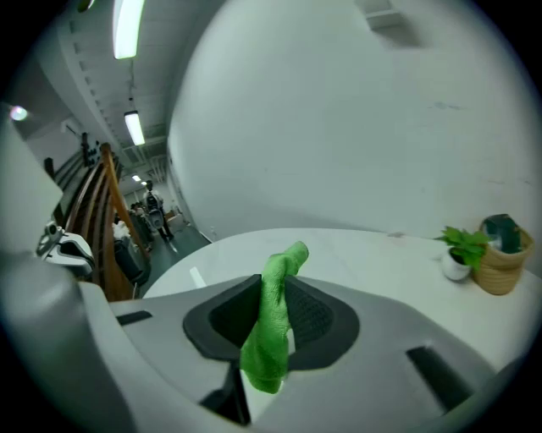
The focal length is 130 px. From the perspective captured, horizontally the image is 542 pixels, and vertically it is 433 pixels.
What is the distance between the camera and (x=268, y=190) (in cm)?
55.2

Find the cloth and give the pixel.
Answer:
(273, 326)

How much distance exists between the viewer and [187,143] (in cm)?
115.1

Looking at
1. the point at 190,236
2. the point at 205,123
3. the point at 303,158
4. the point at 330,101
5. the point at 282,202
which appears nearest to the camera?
the point at 330,101

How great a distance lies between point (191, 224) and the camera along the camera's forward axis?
3164 millimetres

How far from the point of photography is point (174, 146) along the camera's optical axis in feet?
5.59

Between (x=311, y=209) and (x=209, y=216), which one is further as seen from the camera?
(x=209, y=216)

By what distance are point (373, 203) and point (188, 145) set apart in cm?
162.6

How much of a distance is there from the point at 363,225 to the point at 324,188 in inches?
6.28

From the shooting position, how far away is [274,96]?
34.6 cm

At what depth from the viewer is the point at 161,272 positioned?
148.9 centimetres

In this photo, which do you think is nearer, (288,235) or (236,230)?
(288,235)

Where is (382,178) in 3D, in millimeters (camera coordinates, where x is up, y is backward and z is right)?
(82, -246, 269)

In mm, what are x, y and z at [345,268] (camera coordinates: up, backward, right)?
(-116, -226, 151)

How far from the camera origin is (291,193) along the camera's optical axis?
0.47m

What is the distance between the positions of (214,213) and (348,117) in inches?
50.77

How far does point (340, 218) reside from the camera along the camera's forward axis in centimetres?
36.4

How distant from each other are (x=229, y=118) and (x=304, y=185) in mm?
512
